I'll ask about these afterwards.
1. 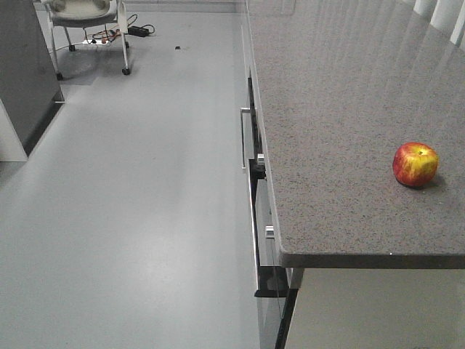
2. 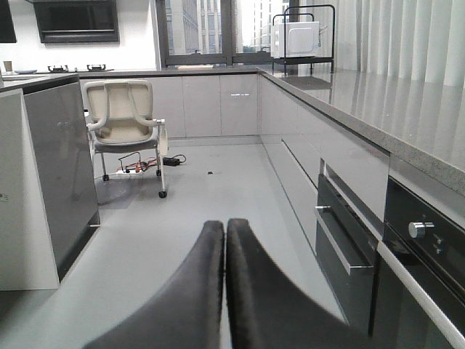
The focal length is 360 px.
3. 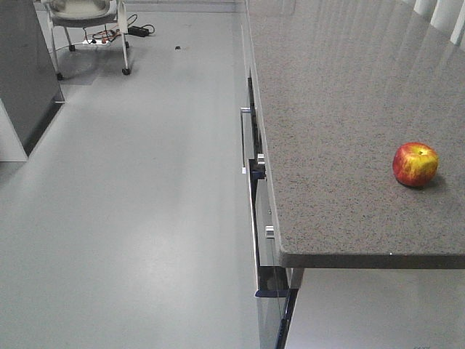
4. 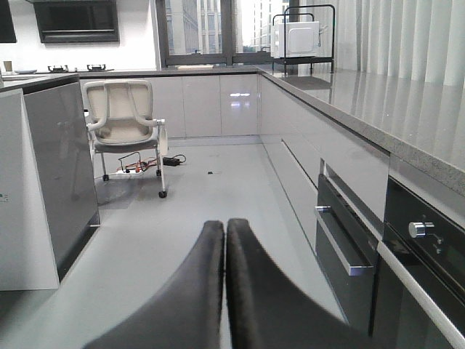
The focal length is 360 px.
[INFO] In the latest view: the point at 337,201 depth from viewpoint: 1.30 m
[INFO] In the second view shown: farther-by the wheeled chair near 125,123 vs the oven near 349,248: 1.31 m
